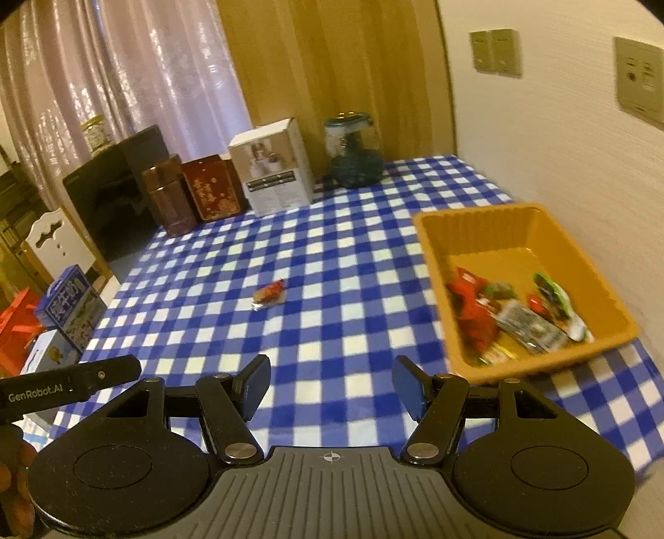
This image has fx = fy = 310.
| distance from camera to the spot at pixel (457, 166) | 67 cm |
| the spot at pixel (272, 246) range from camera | 57 cm |
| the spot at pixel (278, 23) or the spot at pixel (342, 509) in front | the spot at pixel (342, 509) |
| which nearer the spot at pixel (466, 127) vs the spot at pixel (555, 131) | the spot at pixel (555, 131) |
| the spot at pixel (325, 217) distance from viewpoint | 60 cm |
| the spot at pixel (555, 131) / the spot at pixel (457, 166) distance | 35 cm |
